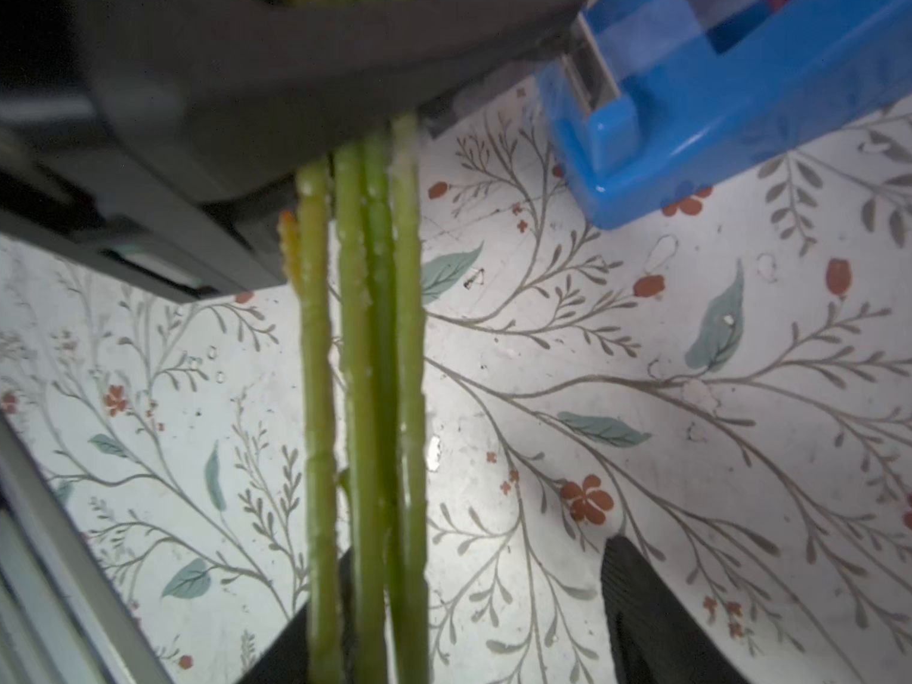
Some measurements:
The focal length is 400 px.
- I need to center on the blue tape dispenser at (762, 94). Shift left or right?
a) right
b) left
- a
- If the gripper moves 90 mm in the direction it points, is it still short of the blue tape dispenser at (762, 94), or not?
a) Yes
b) No
- b
